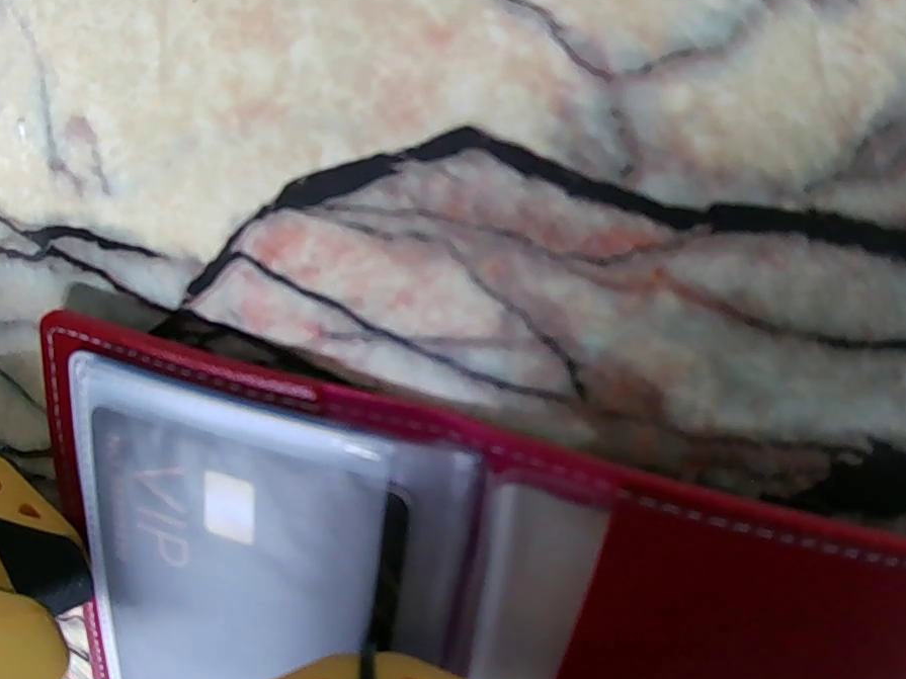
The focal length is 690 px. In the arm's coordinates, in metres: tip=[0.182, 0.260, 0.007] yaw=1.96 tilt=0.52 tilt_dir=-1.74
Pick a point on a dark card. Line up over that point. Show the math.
Dark card: at (384, 575)
Where the gripper would land: (397, 615)
Gap right in the image ≈ -0.002 m
Gap up in the image ≈ 0.007 m
Image right, in the arm's axes = (cos(yaw), sin(yaw)) = (cos(1.96), sin(1.96)) = (-0.379, 0.925)
Image up, in the arm's axes = (-sin(yaw), cos(yaw)) = (-0.925, -0.379)
Move = gap right × image right + gap up × image up = -0.002 × (-0.379, 0.925) + 0.007 × (-0.925, -0.379) = (-0.006, -0.005) m
Goal = tip + move = (0.182, 0.260) + (-0.006, -0.005) = (0.176, 0.255) m
Distance to move = √((-0.006)² + (-0.005)²) = 0.008 m
Lined up before moving (within 0.02 m)? 0.008 < 0.02, so yes
